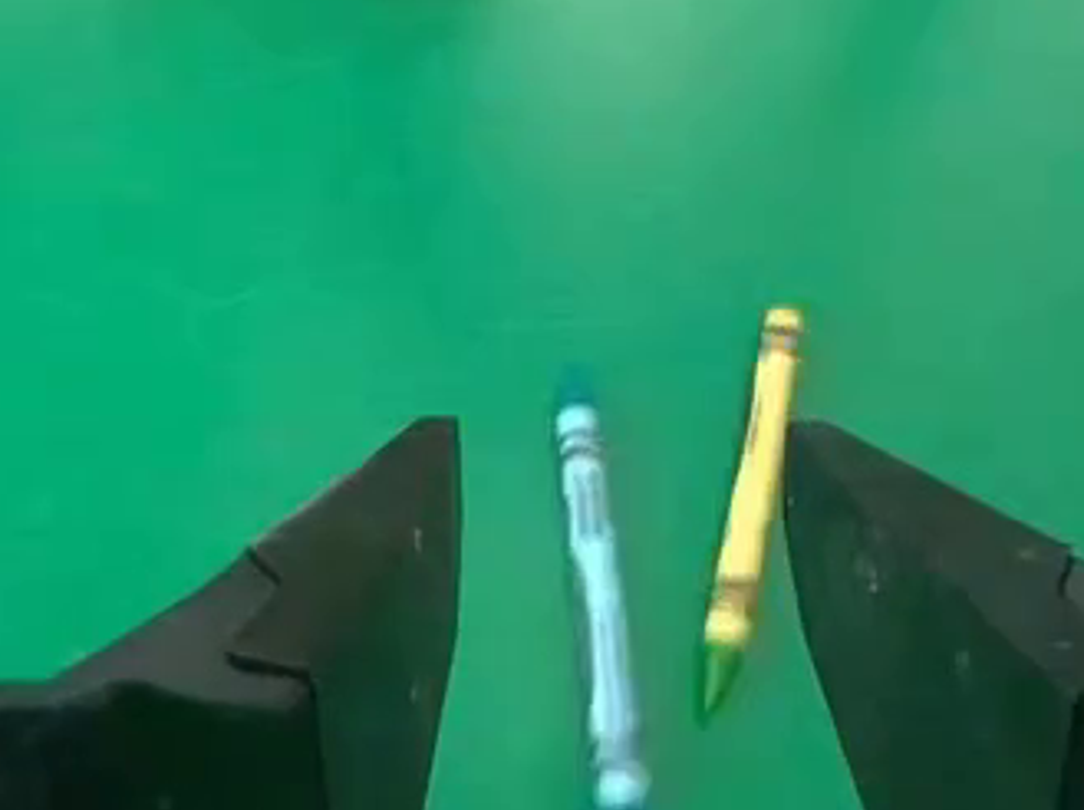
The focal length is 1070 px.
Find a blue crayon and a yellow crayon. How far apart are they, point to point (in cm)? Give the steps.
Blue crayon: at (591, 600), depth ≈ 20.9 cm
Yellow crayon: at (746, 498), depth ≈ 22.1 cm
Gap across the image ≈ 3.7 cm
Depth gap = 22.1 − 20.9 = 1.2 cm
Straight-line distance = √(gap across the image² + depth gap²) = √(3.7² + 1.2²) = 3.9 cm
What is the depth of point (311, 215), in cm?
25.8
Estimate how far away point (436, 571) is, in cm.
8.6
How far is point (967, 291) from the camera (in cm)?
26.0
